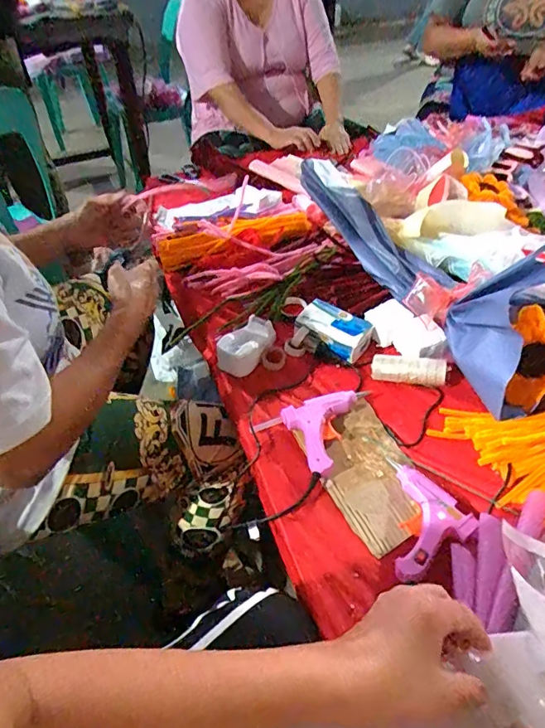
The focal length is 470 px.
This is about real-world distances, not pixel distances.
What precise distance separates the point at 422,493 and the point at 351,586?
0.426 ft

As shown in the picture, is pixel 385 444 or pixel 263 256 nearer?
pixel 385 444

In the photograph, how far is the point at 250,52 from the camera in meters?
1.294

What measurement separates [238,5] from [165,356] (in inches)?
37.11

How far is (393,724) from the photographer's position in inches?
12.92

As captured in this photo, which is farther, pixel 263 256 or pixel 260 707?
pixel 263 256

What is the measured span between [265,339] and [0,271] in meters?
0.360

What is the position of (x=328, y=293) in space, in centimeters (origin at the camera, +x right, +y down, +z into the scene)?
(9.5, -12.0, 78.9)

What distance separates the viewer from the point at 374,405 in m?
0.642

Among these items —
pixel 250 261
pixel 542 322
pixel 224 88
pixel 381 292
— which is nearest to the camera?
pixel 542 322

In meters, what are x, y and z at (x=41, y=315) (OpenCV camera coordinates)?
(-0.265, -0.056, 0.535)

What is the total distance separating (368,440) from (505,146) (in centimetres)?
79.2

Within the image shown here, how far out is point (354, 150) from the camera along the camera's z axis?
1.269 metres

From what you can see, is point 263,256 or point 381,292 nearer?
point 381,292

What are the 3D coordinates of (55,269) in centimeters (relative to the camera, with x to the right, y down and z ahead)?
(-43.3, -18.9, 93.2)

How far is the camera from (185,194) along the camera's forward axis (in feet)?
3.829

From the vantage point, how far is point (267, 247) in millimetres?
901

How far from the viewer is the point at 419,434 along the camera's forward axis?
615 mm

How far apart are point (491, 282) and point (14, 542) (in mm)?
678

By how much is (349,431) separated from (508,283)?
0.875 feet

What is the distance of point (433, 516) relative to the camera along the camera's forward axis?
503 mm

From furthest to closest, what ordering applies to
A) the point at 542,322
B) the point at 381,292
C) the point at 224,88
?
the point at 224,88, the point at 381,292, the point at 542,322

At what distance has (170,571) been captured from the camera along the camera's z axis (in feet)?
2.361
